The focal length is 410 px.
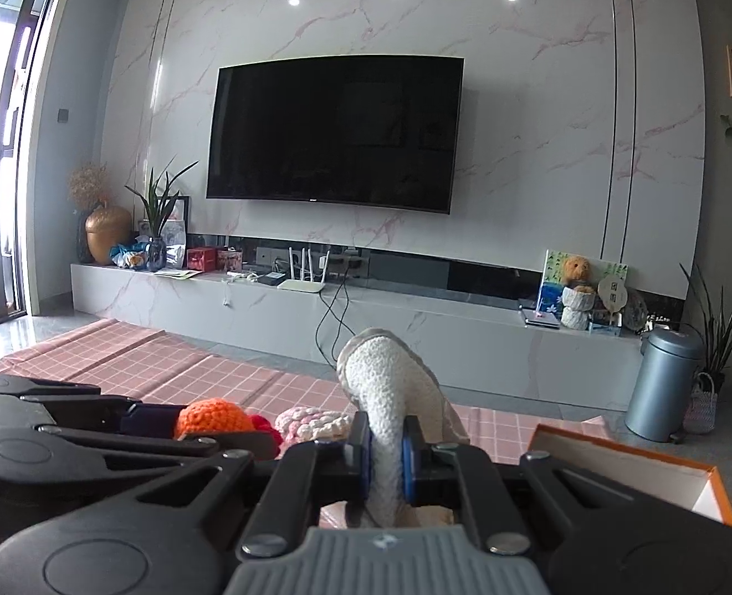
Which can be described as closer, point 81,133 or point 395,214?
point 395,214

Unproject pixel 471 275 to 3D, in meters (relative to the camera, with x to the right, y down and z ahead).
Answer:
(0.468, -0.099, 1.811)

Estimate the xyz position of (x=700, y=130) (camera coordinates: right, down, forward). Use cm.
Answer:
(153.2, -82.5, 135.1)

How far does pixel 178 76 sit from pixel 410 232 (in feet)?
5.47

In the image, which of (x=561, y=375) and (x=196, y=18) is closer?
(x=561, y=375)

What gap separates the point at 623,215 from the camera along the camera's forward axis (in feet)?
5.12

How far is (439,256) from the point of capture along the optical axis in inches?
72.23

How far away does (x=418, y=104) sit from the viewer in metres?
1.62

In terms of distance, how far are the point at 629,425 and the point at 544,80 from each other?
150.9 centimetres

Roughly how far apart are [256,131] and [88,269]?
4.415ft

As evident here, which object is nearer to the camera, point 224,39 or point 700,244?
point 700,244

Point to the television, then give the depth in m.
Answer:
(334, 133), 1.747 m

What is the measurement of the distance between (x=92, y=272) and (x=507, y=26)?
2.59 meters

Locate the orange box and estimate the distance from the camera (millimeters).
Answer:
[624, 465], 333 millimeters

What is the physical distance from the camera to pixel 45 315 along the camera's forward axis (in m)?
2.12

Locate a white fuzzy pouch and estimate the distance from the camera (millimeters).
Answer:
[388,390], 137 millimeters

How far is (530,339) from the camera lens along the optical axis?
1536 millimetres

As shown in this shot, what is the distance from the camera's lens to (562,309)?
5.499ft

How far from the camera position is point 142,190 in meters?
2.24

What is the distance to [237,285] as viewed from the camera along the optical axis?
1844 mm
